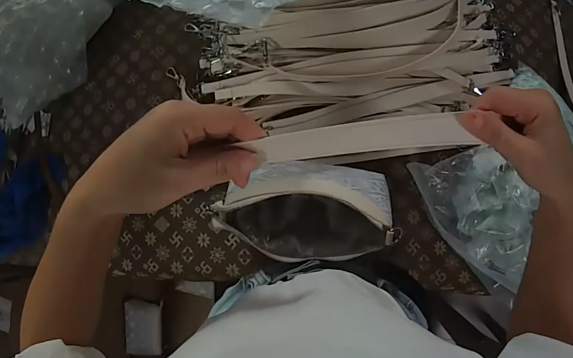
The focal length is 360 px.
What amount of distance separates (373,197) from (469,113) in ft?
0.725

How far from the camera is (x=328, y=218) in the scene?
0.420 metres

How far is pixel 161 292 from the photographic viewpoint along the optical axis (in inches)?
50.21

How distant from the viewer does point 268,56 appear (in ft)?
1.737

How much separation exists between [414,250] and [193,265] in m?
0.350

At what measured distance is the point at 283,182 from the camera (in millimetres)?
414

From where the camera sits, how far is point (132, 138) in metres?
0.210

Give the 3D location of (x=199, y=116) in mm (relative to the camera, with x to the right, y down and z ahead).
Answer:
(-53, -39, 217)

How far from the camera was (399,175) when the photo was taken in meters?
0.546

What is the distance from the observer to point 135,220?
0.570 metres

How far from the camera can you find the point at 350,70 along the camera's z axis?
516 millimetres

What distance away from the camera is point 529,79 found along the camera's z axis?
49.8 cm

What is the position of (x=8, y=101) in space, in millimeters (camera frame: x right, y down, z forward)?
(-477, -164, 491)

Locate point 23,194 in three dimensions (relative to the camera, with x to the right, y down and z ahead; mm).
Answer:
(-507, 5, 570)

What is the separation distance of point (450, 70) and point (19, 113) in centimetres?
73.1
